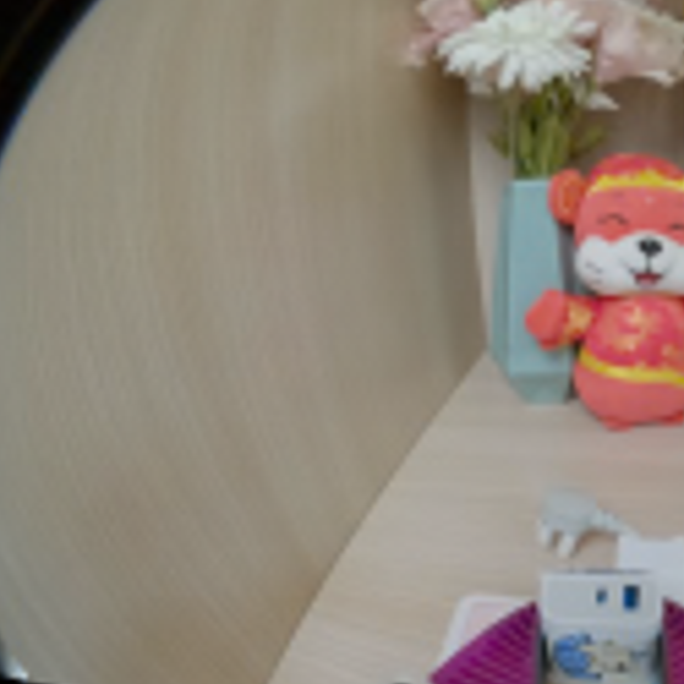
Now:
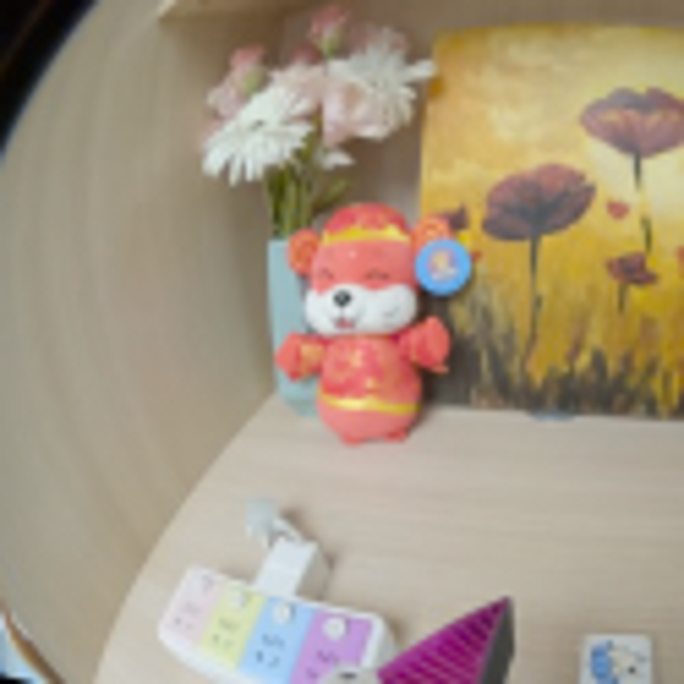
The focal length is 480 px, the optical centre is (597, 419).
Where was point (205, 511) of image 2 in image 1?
[422, 517]
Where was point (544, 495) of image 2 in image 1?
out of view
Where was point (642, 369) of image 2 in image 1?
out of view
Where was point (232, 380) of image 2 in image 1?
[430, 354]
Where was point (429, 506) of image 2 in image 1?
out of view
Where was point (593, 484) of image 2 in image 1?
out of view
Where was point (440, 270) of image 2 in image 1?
out of view
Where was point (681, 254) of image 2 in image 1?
out of view
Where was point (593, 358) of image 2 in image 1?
out of view
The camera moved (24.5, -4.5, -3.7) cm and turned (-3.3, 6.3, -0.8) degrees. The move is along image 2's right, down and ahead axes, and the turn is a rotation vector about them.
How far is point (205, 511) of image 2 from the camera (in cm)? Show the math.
Same point in image 1: (422, 517)
Lens distortion: too large to triangulate
Depth ~ 37.1 cm
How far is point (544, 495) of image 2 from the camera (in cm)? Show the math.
Same point in image 1: out of view, so can't triangulate
Depth ~ 43.8 cm
